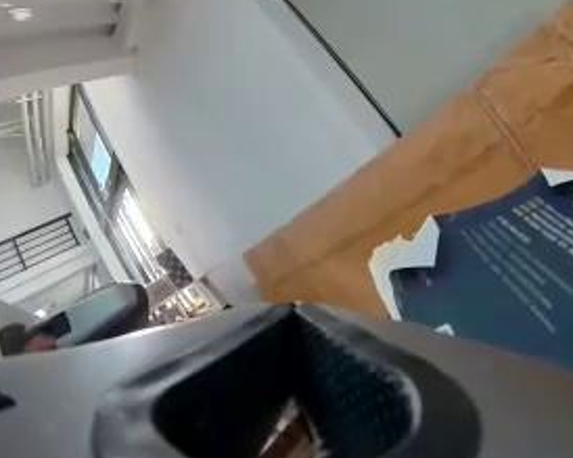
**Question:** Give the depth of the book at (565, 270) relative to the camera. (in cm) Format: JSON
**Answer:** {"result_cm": 19.0}

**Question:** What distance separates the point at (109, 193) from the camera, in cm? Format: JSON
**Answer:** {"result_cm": 411.5}

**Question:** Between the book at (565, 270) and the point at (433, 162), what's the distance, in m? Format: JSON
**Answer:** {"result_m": 0.859}

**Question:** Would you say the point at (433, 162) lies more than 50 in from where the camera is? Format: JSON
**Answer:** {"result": false}

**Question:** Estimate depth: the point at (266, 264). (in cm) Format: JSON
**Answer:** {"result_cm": 178.8}

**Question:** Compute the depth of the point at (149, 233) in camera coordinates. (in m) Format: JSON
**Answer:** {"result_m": 3.855}

